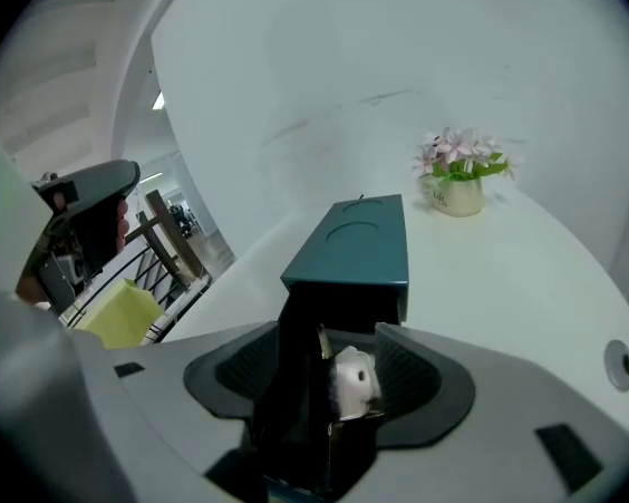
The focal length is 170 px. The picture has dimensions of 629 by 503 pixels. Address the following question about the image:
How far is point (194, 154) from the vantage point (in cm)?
71.6

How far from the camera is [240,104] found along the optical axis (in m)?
0.474

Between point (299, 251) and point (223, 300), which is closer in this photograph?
point (299, 251)

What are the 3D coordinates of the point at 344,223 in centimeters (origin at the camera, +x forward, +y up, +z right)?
(27.5, 4.6, 4.9)

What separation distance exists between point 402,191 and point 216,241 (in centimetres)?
408.6

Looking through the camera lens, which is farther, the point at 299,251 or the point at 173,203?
the point at 173,203

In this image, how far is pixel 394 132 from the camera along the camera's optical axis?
36.8cm

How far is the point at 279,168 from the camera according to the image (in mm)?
585

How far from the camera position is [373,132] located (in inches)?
15.42

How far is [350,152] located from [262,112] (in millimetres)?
347

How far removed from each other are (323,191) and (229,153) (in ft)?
1.519

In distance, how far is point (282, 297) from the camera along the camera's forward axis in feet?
0.990

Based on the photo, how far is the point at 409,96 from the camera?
29.2 cm

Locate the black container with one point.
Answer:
(293, 405)

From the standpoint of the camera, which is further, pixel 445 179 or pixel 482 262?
pixel 445 179

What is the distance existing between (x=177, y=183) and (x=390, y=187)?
527.4 cm

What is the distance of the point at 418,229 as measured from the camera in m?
0.317

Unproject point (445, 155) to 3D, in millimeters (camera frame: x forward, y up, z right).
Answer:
(223, 170, 232)
